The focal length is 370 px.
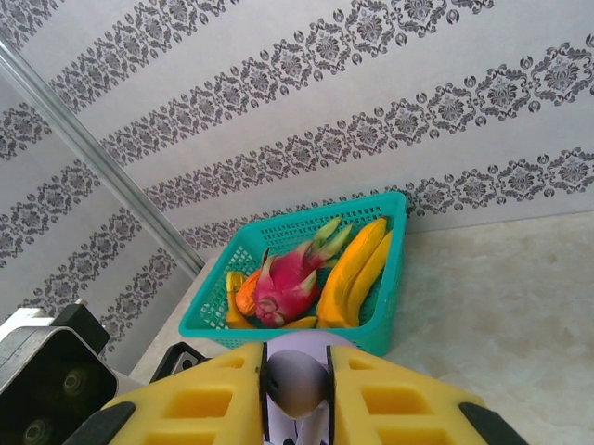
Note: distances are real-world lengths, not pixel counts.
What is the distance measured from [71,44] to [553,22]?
2.335 feet

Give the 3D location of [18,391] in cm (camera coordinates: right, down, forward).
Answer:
(-8.9, 5.3, 11.5)

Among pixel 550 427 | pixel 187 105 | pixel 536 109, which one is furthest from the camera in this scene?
pixel 187 105

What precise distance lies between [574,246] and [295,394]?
1.712 feet

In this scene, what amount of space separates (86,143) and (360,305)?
654 mm

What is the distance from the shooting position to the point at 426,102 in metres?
0.479

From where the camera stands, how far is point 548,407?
355 millimetres

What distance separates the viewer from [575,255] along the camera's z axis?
0.457 meters

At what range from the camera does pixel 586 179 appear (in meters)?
0.470

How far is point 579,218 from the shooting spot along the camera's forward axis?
19.47 inches

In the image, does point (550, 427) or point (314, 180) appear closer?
point (550, 427)

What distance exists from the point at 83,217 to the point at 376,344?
65.0 centimetres

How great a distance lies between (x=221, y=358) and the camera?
81mm

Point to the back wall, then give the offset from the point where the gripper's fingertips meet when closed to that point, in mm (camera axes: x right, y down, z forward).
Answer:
(278, 111), offset (-29, -215, 478)

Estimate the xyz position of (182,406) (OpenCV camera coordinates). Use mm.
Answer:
(-22, 35, 69)

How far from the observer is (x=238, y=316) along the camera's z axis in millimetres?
632

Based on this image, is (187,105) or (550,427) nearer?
(550,427)

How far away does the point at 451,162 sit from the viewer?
0.524 m
